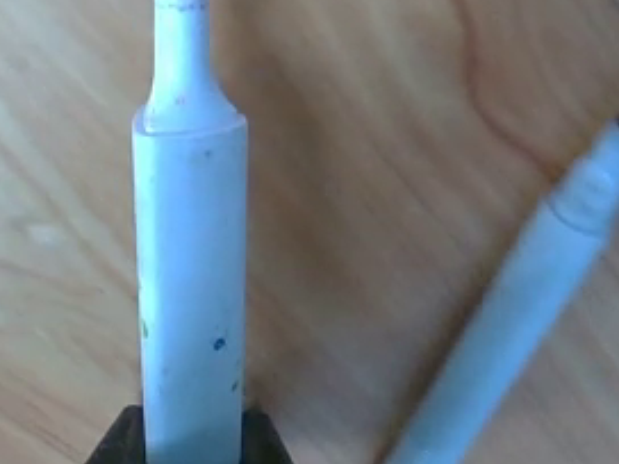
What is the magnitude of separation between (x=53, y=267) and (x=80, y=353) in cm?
1.8

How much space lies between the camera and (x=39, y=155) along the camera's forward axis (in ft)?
0.382

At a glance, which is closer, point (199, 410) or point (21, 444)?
point (199, 410)

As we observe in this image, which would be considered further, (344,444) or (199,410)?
(344,444)

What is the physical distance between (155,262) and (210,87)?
0.019 m

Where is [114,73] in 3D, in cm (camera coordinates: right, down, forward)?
(-2.4, -1.9, 10.8)

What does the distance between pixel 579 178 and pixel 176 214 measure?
48mm

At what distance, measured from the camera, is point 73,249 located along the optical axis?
12.6cm

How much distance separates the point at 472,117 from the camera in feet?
0.357

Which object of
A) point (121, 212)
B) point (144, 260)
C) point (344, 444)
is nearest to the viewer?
point (144, 260)

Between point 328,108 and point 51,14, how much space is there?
0.034 metres

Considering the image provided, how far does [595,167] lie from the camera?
0.106m

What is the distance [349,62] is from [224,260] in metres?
0.028

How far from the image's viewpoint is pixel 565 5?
0.327 ft

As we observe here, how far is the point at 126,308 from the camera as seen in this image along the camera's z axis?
0.436 ft

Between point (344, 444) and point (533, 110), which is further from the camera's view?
point (344, 444)

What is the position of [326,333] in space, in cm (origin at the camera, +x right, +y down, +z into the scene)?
(0.2, 1.5, 13.3)

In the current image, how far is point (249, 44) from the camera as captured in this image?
105 mm

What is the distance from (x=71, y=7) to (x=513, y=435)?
0.094m

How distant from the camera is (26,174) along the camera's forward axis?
11.8 cm

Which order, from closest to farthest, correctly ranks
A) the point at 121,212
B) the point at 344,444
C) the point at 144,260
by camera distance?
the point at 144,260 → the point at 121,212 → the point at 344,444

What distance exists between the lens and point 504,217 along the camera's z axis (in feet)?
0.386

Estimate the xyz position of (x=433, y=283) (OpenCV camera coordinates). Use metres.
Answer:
(0.017, 0.007, 0.125)
